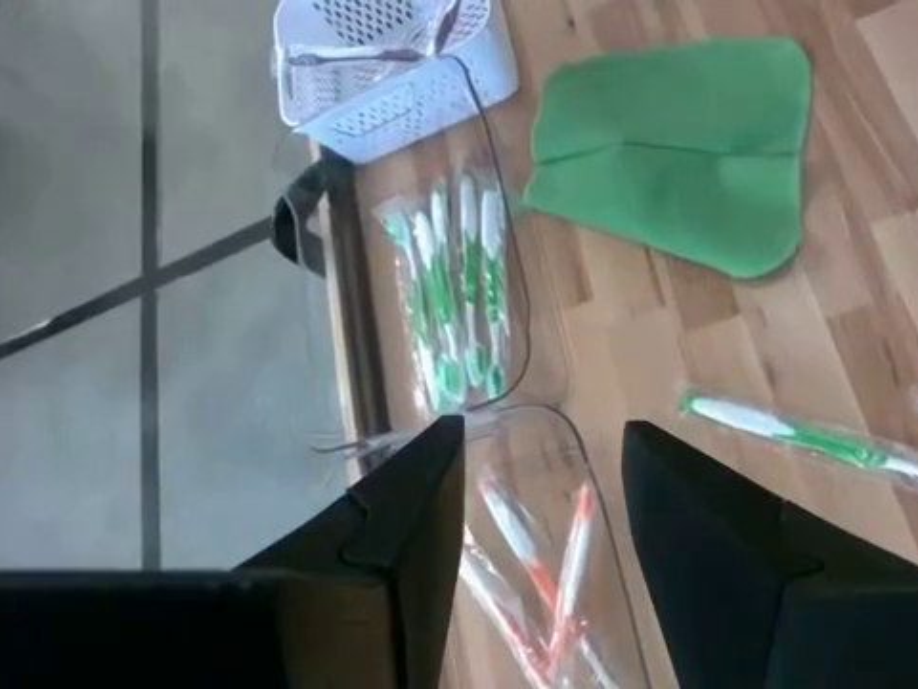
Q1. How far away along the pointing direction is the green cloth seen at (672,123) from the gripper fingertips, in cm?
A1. Approx. 37.6 centimeters.

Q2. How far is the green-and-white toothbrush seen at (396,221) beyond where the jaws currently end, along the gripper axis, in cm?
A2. Approx. 43.1 centimeters.

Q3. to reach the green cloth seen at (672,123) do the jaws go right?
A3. Yep.

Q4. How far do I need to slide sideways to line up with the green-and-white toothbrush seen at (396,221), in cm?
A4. 9.1 centimeters to the left.

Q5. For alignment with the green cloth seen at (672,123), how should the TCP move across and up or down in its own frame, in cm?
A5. 11.8 centimeters to the right and 5.7 centimeters up.

